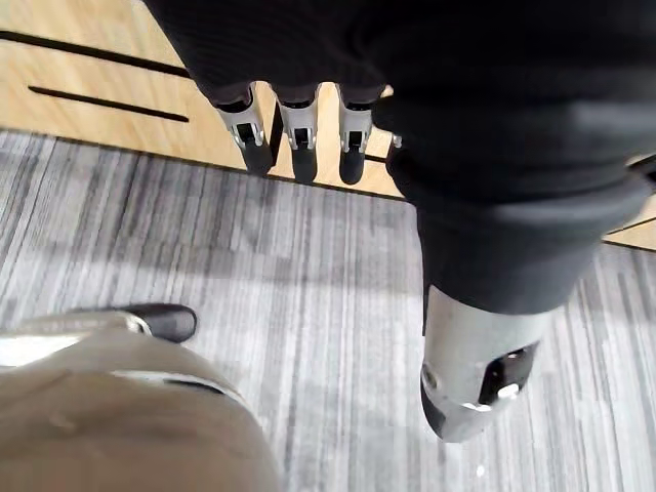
The depth of pixel (413,119) is 62 mm.
The straight-line distance between pixel (355,338) and pixel (378,290) is 110 mm.
The camera is separated from pixel (355,338) by 606 mm.
